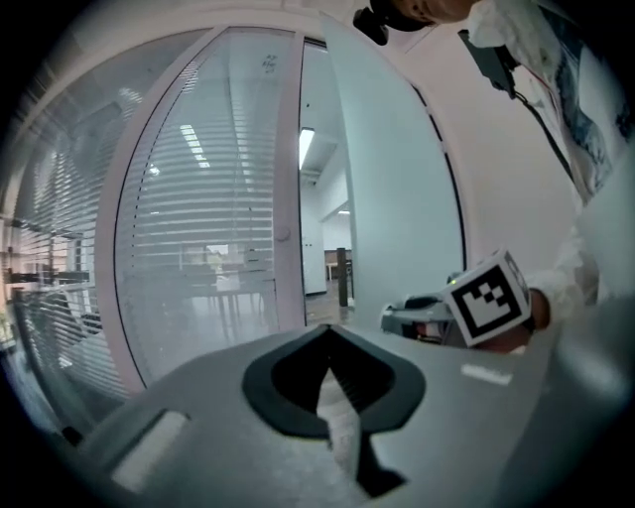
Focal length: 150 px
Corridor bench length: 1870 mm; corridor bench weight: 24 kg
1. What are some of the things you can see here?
Glass panels, blinds, a person, a gripper, a marker cube
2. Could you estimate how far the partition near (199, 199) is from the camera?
about 24.4 centimetres
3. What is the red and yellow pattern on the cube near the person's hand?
The pattern is black and white, not red and yellow.
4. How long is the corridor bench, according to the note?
1870 mm
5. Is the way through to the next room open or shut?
It is open, and part of the next room shows through it.
